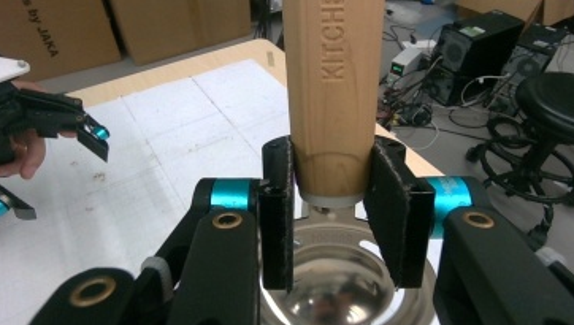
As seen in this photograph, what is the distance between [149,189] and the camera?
1.527 ft

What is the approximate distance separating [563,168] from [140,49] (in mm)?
2053

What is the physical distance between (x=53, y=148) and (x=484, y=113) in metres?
1.725

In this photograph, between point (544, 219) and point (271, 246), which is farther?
point (544, 219)

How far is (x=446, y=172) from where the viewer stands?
139.2cm

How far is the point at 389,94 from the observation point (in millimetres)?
1711

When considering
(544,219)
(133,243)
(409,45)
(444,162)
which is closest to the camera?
(133,243)

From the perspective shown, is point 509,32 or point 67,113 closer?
point 67,113

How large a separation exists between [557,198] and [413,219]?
1353 millimetres

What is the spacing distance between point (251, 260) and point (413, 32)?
2467 millimetres

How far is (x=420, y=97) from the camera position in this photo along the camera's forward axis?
5.602 ft

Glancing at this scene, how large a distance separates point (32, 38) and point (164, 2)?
0.640 metres

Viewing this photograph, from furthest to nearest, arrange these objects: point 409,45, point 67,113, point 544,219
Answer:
point 409,45 → point 544,219 → point 67,113

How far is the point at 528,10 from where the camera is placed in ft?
6.495

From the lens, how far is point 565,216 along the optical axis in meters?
1.230

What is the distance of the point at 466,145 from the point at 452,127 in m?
0.122

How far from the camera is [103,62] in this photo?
1.899 m

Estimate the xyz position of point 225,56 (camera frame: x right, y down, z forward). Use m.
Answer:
(-0.130, -0.228, 0.735)

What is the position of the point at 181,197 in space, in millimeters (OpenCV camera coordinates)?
(-138, 45, 457)

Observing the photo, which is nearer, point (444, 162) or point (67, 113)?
point (67, 113)

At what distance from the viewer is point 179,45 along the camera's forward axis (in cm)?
196.5

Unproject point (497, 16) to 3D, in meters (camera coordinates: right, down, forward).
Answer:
(0.972, -0.675, 1.541)

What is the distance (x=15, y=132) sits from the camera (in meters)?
0.338
